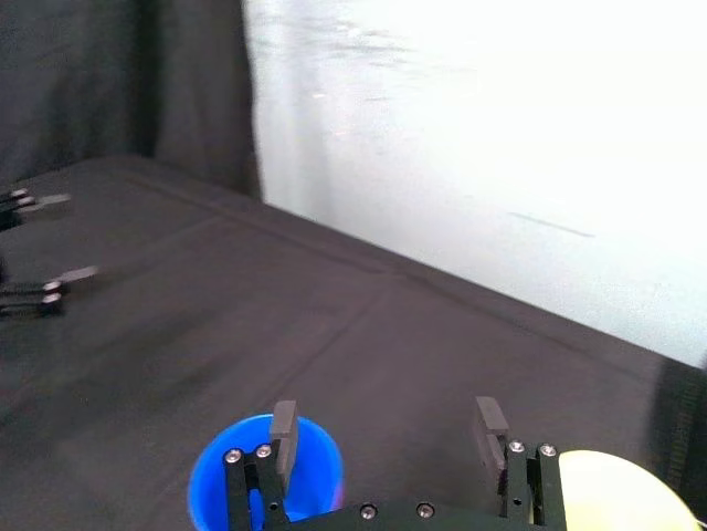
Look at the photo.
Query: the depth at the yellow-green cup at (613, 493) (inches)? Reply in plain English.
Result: The photo places the yellow-green cup at (613, 493) at a depth of 8.3 in.
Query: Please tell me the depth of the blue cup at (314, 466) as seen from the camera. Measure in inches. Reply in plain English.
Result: The camera sees the blue cup at (314, 466) at a depth of 8.7 in.
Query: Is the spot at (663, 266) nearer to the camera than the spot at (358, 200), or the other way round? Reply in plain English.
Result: Comparing the spot at (358, 200) with the spot at (663, 266), the nearer to the camera is the spot at (663, 266).
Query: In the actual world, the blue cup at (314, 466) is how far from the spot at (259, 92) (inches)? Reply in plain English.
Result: The straight-line distance between the blue cup at (314, 466) and the spot at (259, 92) is 33.2 in.
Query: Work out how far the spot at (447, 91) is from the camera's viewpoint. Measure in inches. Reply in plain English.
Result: The distance from the camera to the spot at (447, 91) comes out to 25.5 in.
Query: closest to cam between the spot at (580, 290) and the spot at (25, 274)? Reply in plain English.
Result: In the comparison between the spot at (580, 290) and the spot at (25, 274), the closer to the camera is the spot at (25, 274).
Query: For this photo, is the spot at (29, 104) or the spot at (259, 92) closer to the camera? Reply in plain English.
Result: When the spot at (29, 104) and the spot at (259, 92) are compared by distance to the camera, the closer is the spot at (29, 104).
